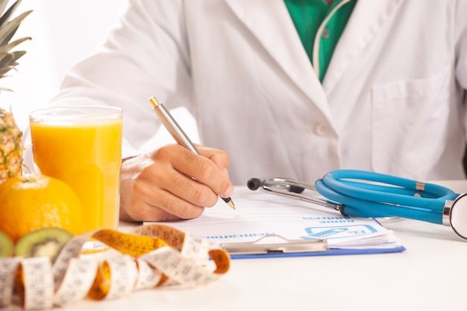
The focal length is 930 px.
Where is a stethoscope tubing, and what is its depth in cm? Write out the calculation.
Location: (385, 195)
Opposite edges: (315, 186), (455, 198)
Span in the image = sqrt((455 - 315)^2 + (198 - 186)^2) = 141 px
Actual span ≈ 13.1 cm
Distance = focal length * actual span / span in the image = 930 * 13.1 / 141 = 86.4 cm
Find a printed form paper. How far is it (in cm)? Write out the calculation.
Location: (284, 223)
Opposite edges: (168, 221), (392, 232)
Span in the image = sqrt((392 - 168)^2 + (232 - 221)^2) = 224 px
Actual span ≈ 20.6 cm
Distance = focal length * actual span / span in the image = 930 * 20.6 / 224 = 85.5 cm
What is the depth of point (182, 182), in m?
0.880
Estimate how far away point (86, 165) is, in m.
0.788
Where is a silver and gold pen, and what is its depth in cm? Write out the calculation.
Location: (177, 134)
Opposite edges: (151, 98), (234, 208)
Span in the image = sqrt((234 - 151)^2 + (208 - 98)^2) = 138 px
Actual span ≈ 13.1 cm
Distance = focal length * actual span / span in the image = 930 * 13.1 / 138 = 88.3 cm
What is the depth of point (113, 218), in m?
0.815
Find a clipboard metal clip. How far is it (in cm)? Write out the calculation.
Location: (275, 246)
Opposite edges: (222, 247), (327, 244)
Span in the image = sqrt((327 - 222)^2 + (247 - 244)^2) = 105 px
Actual span ≈ 8.8 cm
Distance = focal length * actual span / span in the image = 930 * 8.8 / 105 = 77.9 cm
